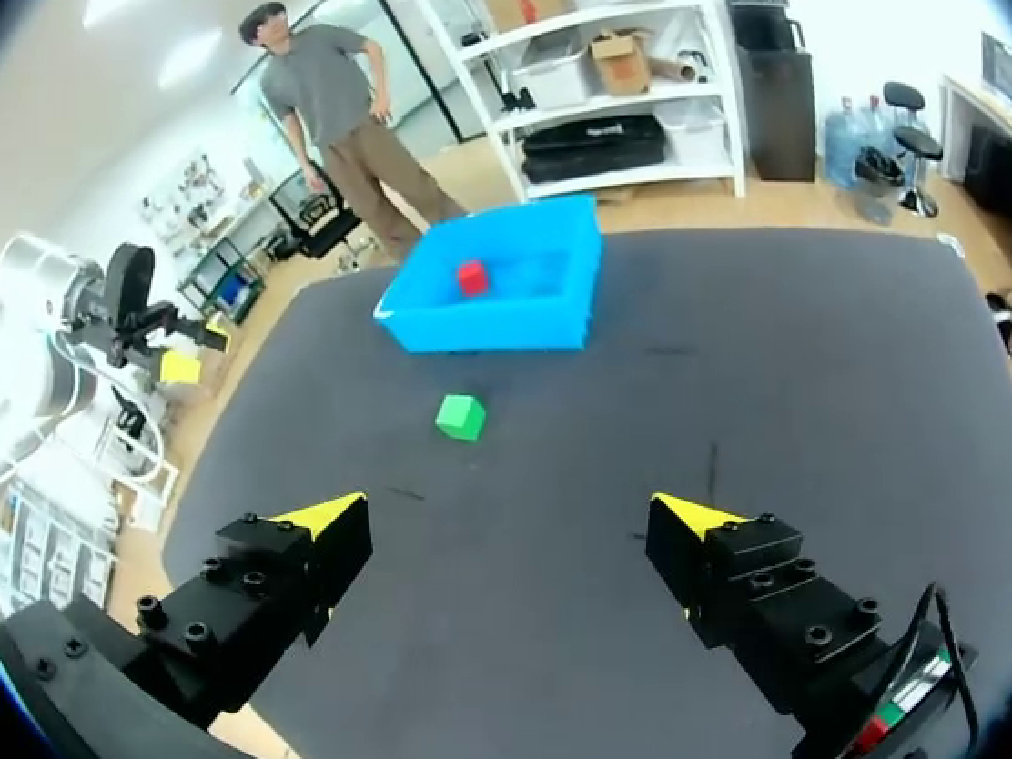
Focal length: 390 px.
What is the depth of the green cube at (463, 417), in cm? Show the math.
Real size: about 4.3 cm
Opposite edges: (439, 411), (485, 423)
Size in the image = sqrt((485 - 439)^2 + (423 - 411)^2) = 48 px
Distance from the camera = focal length * real size / size in the image = 390 * 4.3 / 48 = 34.9 cm
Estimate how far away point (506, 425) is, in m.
0.34
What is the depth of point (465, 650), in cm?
23.1
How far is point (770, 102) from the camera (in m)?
1.11
